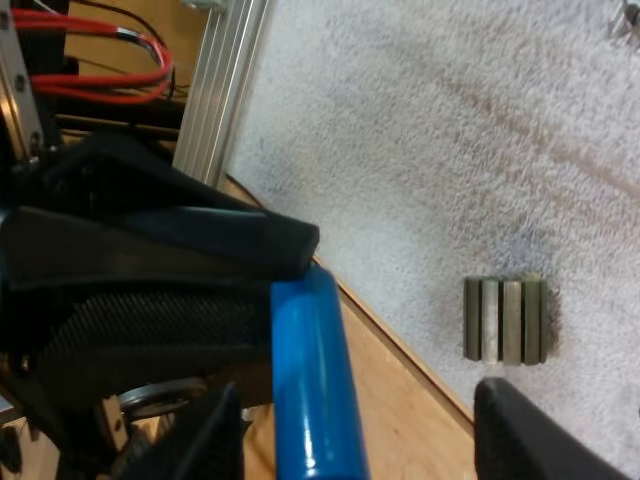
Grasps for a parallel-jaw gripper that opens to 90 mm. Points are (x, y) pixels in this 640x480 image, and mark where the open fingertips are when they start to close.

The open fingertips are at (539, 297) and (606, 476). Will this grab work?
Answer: No

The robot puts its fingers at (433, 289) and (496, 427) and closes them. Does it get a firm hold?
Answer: No

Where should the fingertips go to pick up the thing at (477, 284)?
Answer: [[489, 246], [553, 398]]

